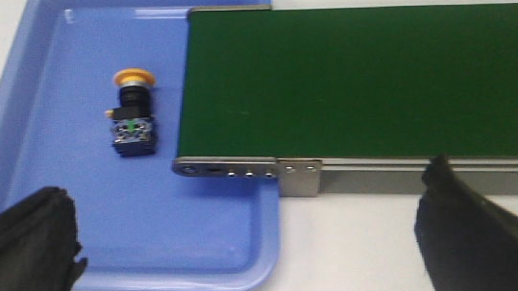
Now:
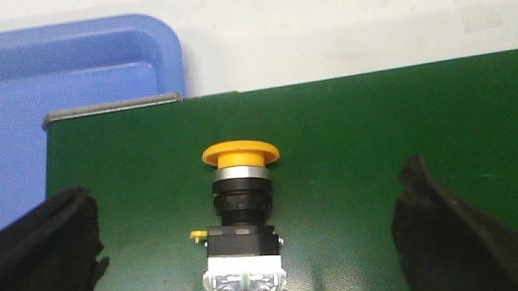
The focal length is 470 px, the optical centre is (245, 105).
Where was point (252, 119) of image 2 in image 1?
[315, 24]
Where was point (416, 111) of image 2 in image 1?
[420, 30]
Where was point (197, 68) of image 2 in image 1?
hidden
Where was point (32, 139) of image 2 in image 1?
[165, 43]
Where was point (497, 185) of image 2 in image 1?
[466, 72]
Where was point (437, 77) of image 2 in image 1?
[437, 13]
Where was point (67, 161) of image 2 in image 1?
[200, 33]
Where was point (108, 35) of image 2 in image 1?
out of view
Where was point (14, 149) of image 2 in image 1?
[153, 47]
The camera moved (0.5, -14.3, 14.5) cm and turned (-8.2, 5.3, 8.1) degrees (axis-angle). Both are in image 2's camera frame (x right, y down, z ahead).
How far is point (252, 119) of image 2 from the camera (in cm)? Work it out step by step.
Match in image 1: (315, 24)
Lens distortion: small
Without the rotation = (315, 24) rotated by (8.2, -5.3, -8.1) degrees = (256, -53)
Parallax in y = -53 - 119 = -172 px
Pixels from centre = -53 - 105 = -158 px
Depth = (focal length * move down - pixels from centre * move ahead) / parallax = (470 * (-14.3) - (-158) * 14.5) / (-172) = (-6721 - (-2291)) / (-172) = -4430 / (-172) = 25.8 cm
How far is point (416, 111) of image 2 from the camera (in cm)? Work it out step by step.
Match in image 1: (420, 30)
Lens distortion: small
Without the rotation = (420, 30) rotated by (8.2, -5.3, -8.1) degrees = (361, -59)
Parallax in y = -59 - 111 = -170 px
Pixels from centre = -59 - 105 = -164 px
Depth = (focal length * move down - pixels from centre * move ahead) / parallax = (470 * (-14.3) - (-164) * 14.5) / (-170) = (-6721 - (-2378)) / (-170) = -4343 / (-170) = 25.5 cm
